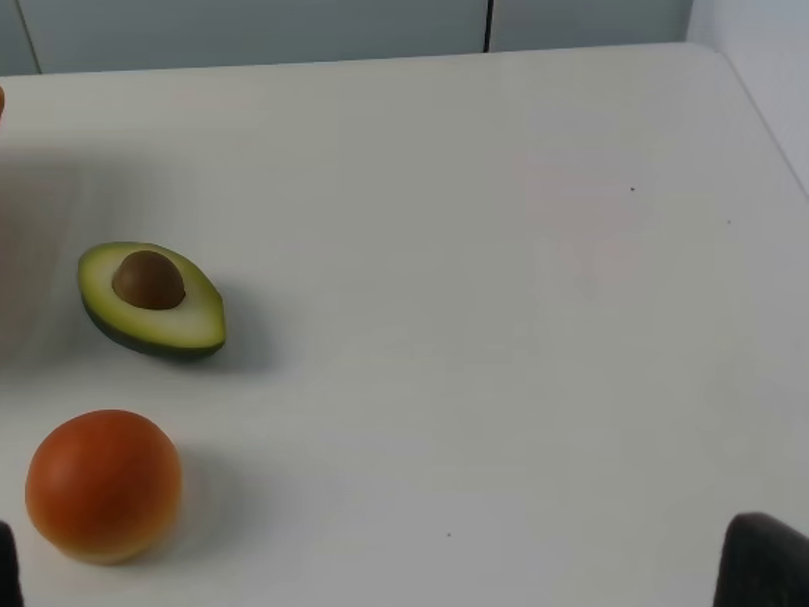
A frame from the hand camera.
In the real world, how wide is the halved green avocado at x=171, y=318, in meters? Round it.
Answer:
About 0.07 meters
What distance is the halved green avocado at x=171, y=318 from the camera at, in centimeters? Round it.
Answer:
About 47 centimeters
